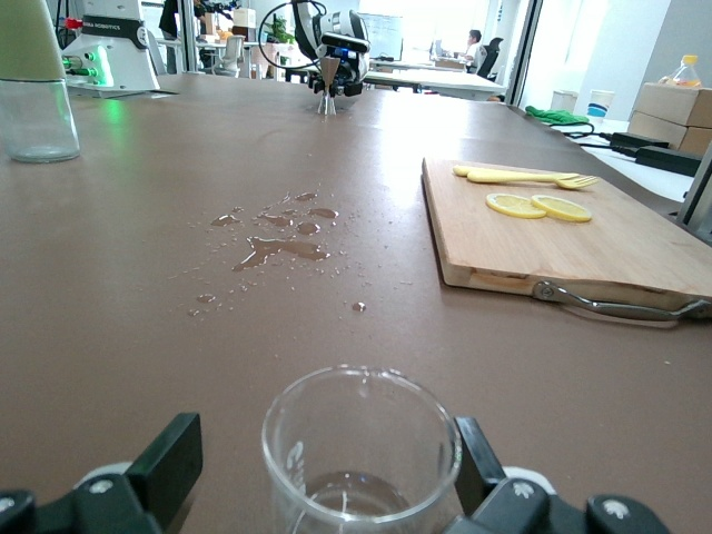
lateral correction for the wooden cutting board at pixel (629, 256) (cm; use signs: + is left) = -22
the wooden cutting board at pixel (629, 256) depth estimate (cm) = 33
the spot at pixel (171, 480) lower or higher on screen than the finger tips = lower
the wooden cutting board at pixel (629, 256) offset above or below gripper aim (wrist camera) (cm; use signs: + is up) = 5
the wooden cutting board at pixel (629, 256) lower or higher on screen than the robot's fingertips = higher
